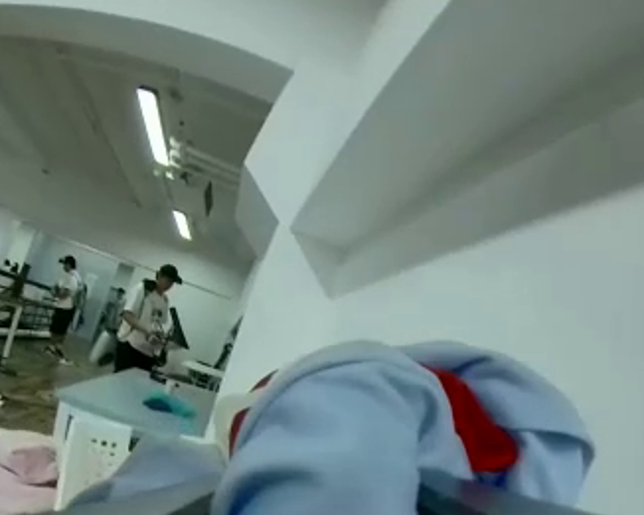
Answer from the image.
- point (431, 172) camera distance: 46.5 cm.
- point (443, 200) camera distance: 43.4 cm.
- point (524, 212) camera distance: 27.4 cm.
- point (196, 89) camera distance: 237.7 cm.
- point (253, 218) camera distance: 96.7 cm.
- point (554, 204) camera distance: 24.2 cm.
